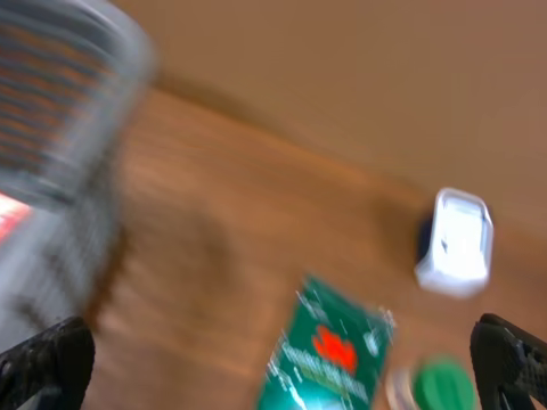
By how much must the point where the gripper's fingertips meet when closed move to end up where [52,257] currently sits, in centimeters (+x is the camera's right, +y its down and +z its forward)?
(-15.8, 0.4, 17.0)

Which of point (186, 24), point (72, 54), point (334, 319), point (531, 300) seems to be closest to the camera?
point (72, 54)

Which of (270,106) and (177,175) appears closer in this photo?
(177,175)

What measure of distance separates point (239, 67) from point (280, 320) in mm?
373

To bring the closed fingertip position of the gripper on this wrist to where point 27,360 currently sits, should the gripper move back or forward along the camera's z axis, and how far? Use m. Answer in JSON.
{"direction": "back", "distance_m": 0.023}

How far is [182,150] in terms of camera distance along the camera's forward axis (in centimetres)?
58.6

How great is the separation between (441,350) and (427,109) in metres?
0.34

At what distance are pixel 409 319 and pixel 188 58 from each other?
1.678 ft

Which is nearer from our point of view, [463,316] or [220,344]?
[220,344]

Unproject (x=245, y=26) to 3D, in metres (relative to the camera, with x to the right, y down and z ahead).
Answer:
(-0.038, -0.243, 0.504)

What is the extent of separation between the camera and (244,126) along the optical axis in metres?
0.64

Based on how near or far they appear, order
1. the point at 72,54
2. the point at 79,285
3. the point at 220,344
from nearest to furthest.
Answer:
the point at 72,54, the point at 79,285, the point at 220,344

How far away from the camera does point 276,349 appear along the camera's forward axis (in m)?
0.46

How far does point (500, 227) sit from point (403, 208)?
0.20 meters

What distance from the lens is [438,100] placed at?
0.51 meters

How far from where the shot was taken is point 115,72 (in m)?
0.26

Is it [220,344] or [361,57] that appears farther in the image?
[361,57]

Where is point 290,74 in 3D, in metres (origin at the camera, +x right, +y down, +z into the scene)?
(0.025, -0.193, 0.545)

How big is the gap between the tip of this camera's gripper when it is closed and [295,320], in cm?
38.7

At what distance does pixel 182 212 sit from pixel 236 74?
228 mm

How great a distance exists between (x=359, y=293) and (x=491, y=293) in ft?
0.77

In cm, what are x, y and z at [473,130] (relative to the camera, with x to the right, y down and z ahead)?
(29.3, -10.9, 52.9)

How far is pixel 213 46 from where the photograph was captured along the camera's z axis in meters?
0.54

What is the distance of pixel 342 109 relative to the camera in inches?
22.41

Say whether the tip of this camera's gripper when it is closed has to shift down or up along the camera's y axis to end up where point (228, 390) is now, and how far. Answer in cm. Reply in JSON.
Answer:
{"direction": "down", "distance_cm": 17.8}

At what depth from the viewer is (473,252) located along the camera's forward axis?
0.53 m

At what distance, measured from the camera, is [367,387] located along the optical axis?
44.5 centimetres
